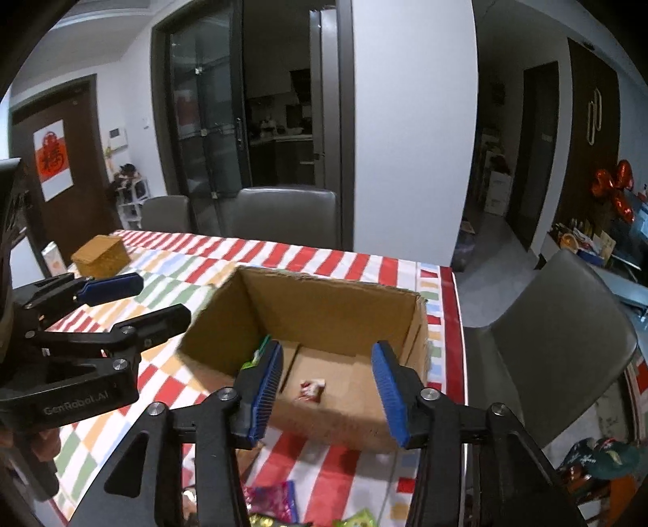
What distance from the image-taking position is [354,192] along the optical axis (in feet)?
4.219

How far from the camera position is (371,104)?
0.971 metres

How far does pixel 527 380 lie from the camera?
458 millimetres

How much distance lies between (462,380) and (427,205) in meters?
1.082

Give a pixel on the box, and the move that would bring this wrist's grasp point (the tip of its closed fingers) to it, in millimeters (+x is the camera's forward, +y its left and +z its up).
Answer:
(325, 299), offset (172, 4, 12)

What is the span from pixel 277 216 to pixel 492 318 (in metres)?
1.453

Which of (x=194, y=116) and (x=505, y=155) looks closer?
(x=194, y=116)

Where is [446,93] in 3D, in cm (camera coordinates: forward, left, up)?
(81.9, -55.0, 85.9)

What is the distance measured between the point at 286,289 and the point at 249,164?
4.862ft

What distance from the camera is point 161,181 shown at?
1.646 metres

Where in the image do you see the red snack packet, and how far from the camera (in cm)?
[310, 390], 30.1 cm

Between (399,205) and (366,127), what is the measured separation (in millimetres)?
444

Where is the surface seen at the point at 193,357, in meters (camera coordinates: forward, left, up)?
(0.232, 0.144, -0.084)

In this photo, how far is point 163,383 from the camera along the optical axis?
1.059 ft

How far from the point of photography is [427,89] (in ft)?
2.758

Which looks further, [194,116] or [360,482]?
[194,116]

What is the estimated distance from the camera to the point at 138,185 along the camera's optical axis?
1.612m

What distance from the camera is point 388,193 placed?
1.232 m

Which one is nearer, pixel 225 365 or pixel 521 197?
pixel 225 365
